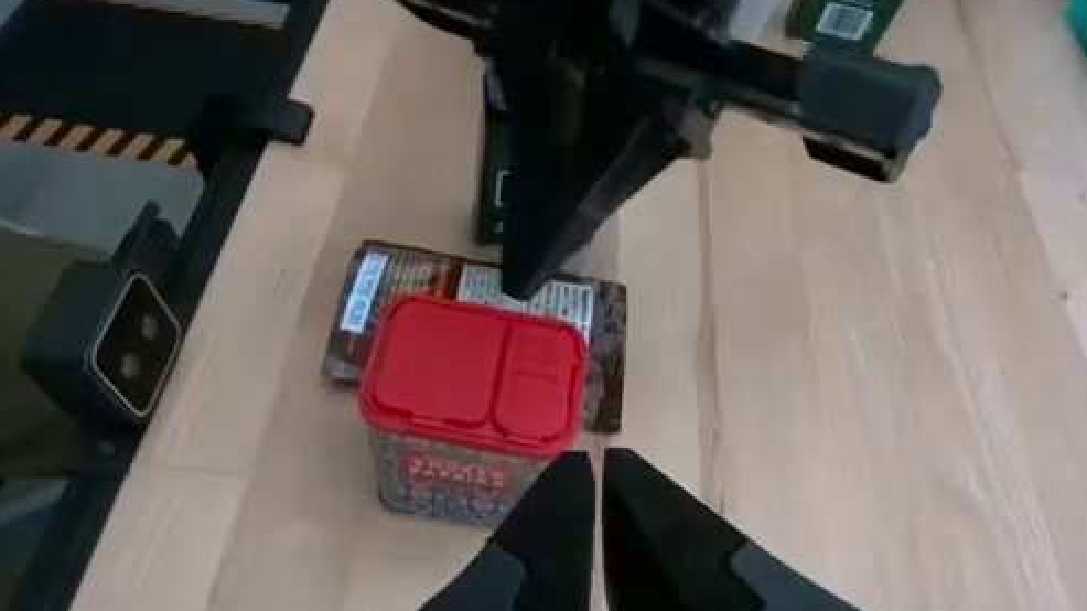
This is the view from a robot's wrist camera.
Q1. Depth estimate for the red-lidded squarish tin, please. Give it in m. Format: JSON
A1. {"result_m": 0.214}

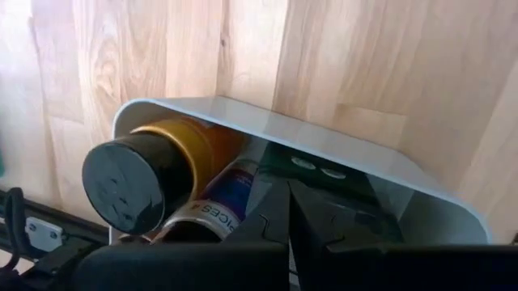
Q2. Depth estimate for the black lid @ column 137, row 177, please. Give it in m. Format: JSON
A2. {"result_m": 0.108}

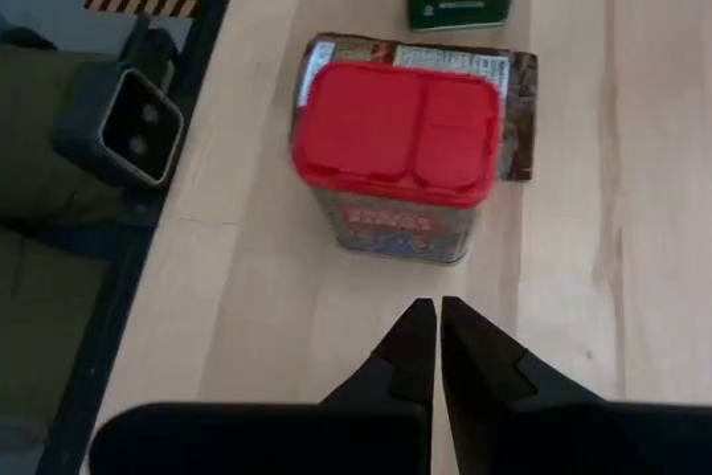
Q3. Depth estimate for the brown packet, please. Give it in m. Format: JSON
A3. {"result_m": 0.233}

